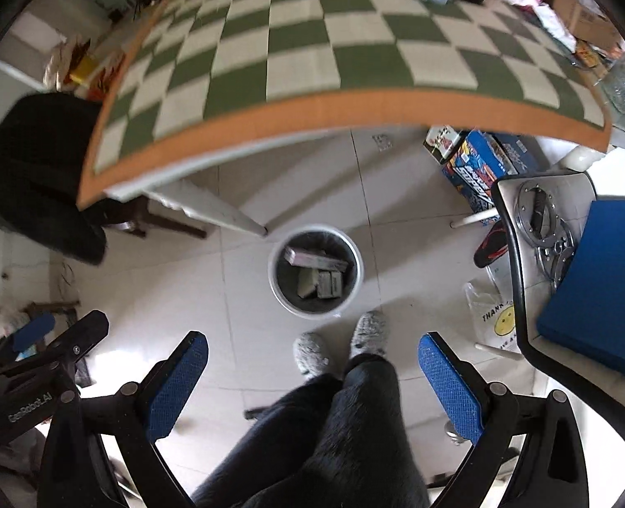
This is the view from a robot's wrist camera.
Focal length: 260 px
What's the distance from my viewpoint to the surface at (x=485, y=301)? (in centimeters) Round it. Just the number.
76
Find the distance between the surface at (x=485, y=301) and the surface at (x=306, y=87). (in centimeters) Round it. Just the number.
90
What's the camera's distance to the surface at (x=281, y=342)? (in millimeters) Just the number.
916
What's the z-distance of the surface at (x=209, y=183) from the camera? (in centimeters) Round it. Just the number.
104
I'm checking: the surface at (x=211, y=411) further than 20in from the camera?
Yes
